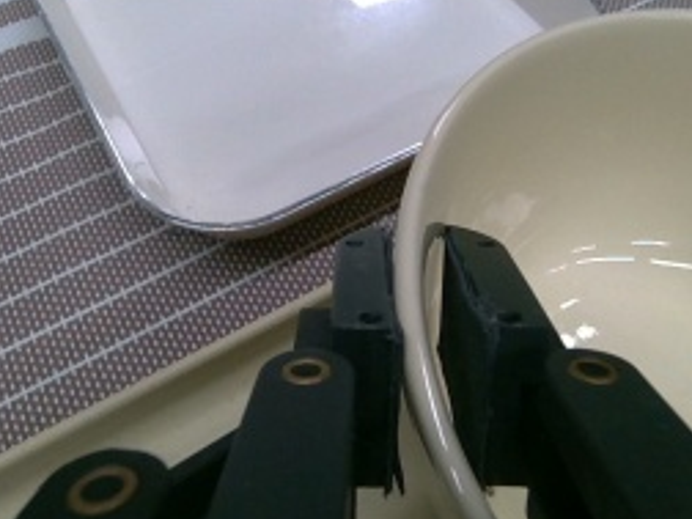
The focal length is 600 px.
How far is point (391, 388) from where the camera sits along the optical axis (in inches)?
2.99

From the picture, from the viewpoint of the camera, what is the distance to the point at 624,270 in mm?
146

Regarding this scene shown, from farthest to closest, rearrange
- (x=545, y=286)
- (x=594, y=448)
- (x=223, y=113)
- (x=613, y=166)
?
1. (x=223, y=113)
2. (x=545, y=286)
3. (x=613, y=166)
4. (x=594, y=448)

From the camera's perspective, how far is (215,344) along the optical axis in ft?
0.446

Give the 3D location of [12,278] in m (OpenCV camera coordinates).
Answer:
(-0.086, 0.005, 0.155)

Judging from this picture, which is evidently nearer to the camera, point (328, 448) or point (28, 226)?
point (328, 448)

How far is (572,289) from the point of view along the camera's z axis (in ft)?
0.489

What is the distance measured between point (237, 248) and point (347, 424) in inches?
4.08

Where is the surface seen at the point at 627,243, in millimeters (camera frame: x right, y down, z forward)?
(69, -4, 145)

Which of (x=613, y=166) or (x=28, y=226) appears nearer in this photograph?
(x=613, y=166)

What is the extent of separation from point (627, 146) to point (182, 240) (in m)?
0.111

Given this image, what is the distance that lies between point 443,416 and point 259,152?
118mm

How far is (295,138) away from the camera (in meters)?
0.176

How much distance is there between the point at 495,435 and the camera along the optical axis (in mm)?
75

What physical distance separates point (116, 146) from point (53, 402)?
7.2cm

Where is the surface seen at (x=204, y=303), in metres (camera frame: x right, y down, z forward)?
(-0.036, 0.011, 0.152)

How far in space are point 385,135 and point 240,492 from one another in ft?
0.450

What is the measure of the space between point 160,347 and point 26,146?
0.079 metres

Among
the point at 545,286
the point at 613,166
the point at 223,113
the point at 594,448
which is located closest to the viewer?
the point at 594,448

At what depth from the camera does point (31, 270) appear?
156 millimetres

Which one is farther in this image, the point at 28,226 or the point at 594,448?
the point at 28,226

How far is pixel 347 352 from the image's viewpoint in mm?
76

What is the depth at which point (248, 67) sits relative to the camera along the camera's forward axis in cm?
19.0
